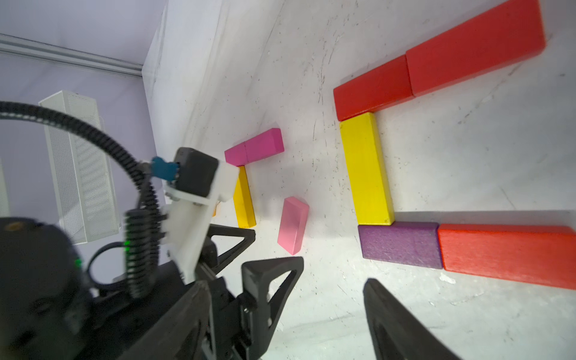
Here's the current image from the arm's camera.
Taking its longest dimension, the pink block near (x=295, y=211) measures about 66 millimeters.
